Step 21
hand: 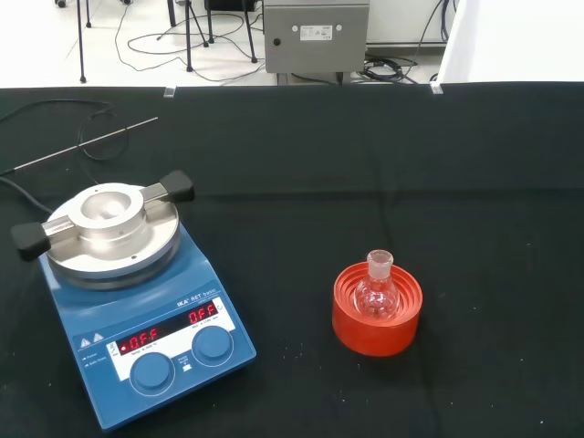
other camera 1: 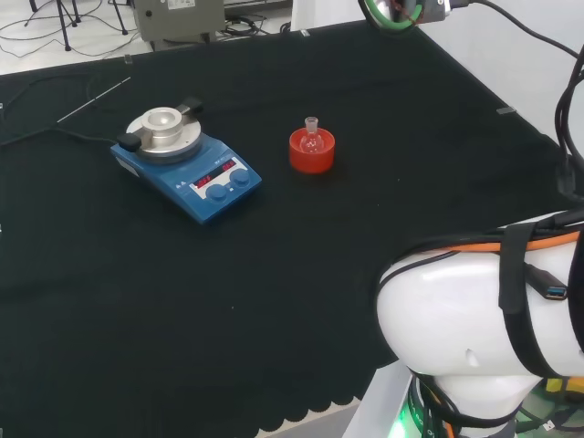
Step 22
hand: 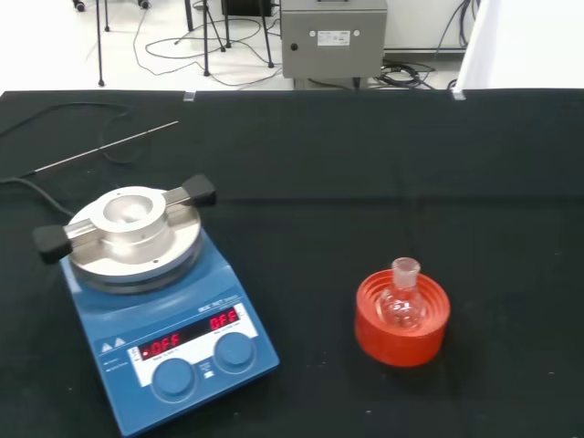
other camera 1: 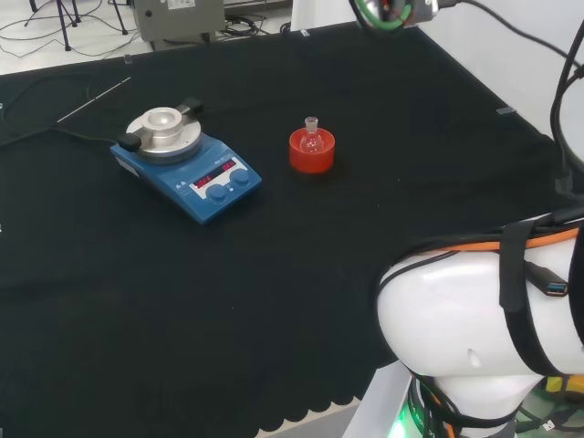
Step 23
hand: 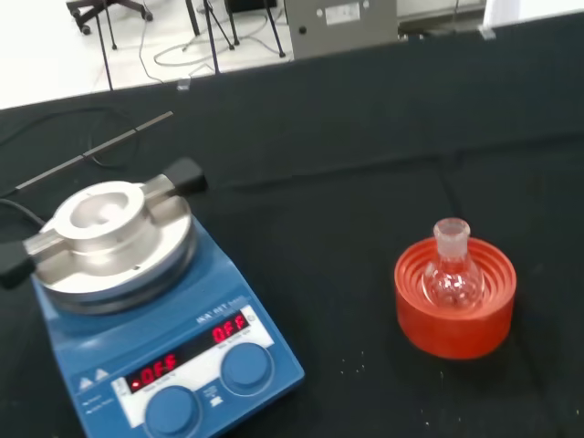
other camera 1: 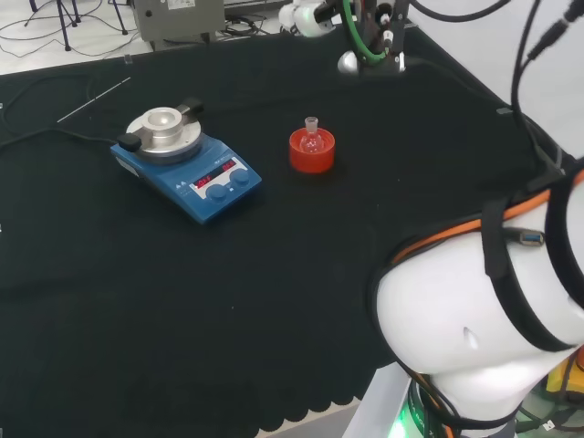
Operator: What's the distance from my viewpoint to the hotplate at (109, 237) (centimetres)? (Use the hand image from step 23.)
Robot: 46.0 centimeters
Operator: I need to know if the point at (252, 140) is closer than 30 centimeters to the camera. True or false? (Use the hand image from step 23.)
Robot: false
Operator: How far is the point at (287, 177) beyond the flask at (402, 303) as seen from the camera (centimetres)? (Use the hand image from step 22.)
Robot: 25.7 centimeters
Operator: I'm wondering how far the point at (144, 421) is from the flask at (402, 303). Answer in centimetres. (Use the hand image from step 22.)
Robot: 27.4 centimeters
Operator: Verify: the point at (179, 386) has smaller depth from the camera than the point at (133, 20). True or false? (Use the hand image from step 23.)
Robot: true
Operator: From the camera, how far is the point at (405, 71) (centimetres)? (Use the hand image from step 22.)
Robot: 274.9 centimeters
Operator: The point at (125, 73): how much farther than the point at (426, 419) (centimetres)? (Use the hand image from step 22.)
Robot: 216.2 centimeters
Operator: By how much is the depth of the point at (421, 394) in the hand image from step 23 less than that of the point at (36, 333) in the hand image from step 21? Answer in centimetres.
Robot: 17.9 centimeters
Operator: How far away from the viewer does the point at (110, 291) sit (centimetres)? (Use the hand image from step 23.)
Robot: 45.2 centimeters
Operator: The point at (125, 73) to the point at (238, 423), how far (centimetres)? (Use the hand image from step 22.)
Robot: 246.6 centimeters
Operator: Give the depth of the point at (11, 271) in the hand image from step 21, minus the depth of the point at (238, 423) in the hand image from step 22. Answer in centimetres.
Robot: 15.1 centimeters
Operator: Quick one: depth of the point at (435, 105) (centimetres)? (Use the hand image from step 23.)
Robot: 74.9 centimeters
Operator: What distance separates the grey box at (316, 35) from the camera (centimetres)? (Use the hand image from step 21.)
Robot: 232.8 centimeters
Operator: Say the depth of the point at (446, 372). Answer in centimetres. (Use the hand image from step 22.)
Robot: 57.6 centimeters
